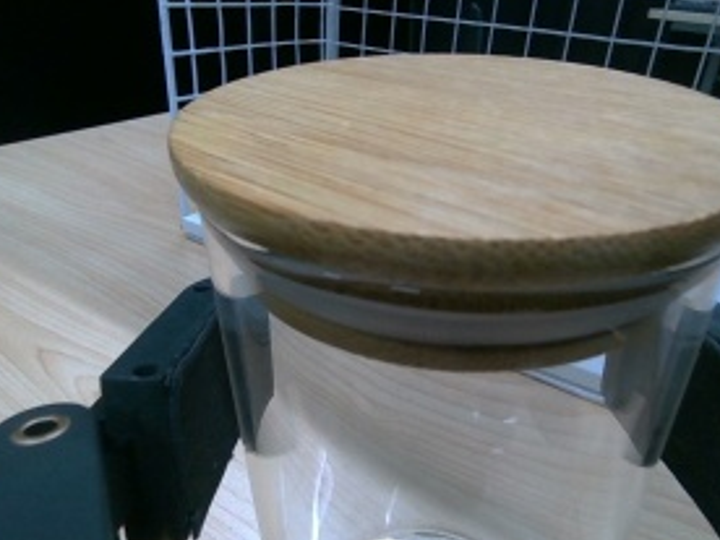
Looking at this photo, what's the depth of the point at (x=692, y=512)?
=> 19.7 cm
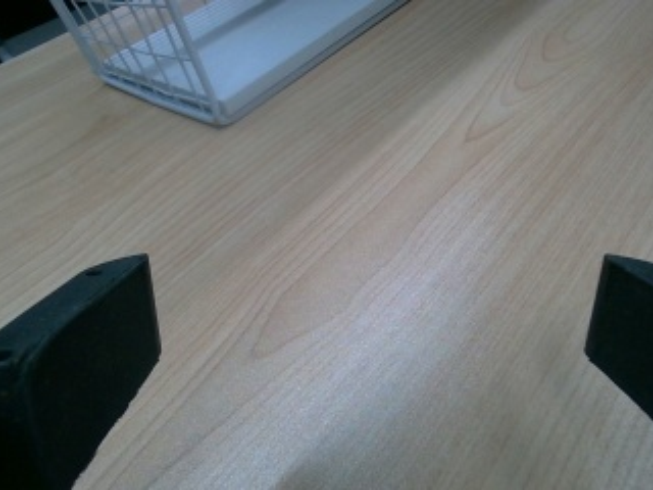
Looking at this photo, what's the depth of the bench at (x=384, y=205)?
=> 17.6 cm
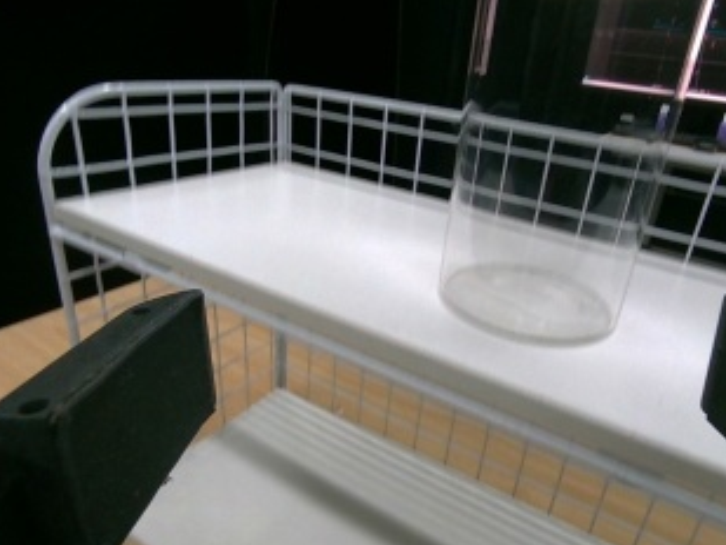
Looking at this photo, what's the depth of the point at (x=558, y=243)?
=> 14.2 cm
